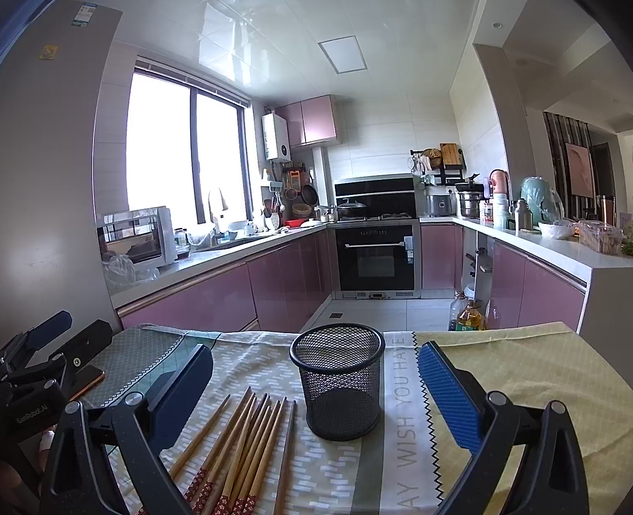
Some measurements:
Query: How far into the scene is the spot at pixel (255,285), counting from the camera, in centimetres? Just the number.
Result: 130
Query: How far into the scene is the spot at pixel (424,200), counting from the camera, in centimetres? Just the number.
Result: 257
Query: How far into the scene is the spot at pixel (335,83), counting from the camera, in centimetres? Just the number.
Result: 218
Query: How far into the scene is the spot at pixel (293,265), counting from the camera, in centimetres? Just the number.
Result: 177
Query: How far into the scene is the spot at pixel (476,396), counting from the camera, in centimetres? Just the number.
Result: 6
